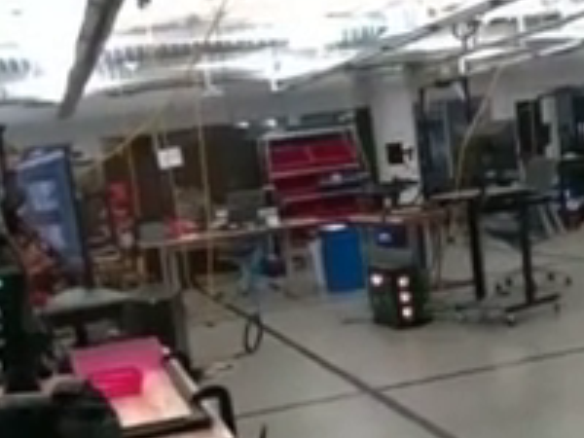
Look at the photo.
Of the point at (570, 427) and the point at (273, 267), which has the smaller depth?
The point at (570, 427).
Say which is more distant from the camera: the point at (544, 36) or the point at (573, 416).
The point at (544, 36).
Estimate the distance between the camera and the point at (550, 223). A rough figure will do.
23 feet.
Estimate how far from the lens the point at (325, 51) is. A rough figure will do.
20 feet.
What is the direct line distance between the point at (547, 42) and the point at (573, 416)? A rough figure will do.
9 feet.
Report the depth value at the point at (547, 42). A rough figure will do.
20 feet.
